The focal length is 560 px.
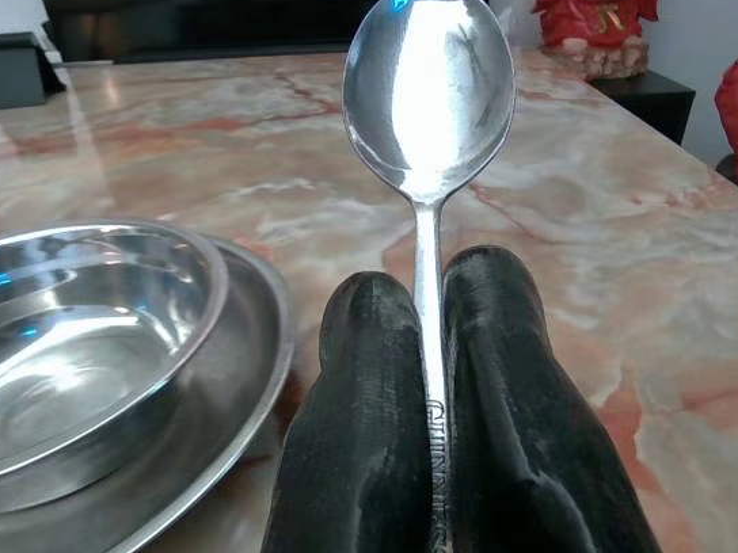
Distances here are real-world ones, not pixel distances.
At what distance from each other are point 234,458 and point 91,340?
11.1 centimetres

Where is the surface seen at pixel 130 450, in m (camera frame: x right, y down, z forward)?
(-0.074, 0.054, 0.172)

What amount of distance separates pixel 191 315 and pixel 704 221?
0.309 m

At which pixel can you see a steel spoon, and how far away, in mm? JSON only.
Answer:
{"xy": [426, 83], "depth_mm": 128}

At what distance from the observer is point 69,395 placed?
22.0cm

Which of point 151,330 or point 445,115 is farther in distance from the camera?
point 151,330

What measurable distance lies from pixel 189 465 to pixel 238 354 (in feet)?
0.168

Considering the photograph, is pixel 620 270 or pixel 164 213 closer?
pixel 620 270

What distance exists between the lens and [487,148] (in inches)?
4.99

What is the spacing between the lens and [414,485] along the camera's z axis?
0.198ft

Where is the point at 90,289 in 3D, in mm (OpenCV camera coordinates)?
(-125, 6, 247)

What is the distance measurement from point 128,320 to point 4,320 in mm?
51

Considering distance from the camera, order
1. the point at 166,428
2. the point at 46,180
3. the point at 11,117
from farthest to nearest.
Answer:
the point at 11,117
the point at 46,180
the point at 166,428

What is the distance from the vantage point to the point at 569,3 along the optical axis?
1225 millimetres

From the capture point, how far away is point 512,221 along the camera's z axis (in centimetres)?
34.6

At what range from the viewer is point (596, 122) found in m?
0.501

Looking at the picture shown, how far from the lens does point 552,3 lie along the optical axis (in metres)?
1.246

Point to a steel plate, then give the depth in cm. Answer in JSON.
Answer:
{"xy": [239, 395], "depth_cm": 19.2}

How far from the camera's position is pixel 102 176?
0.445 m
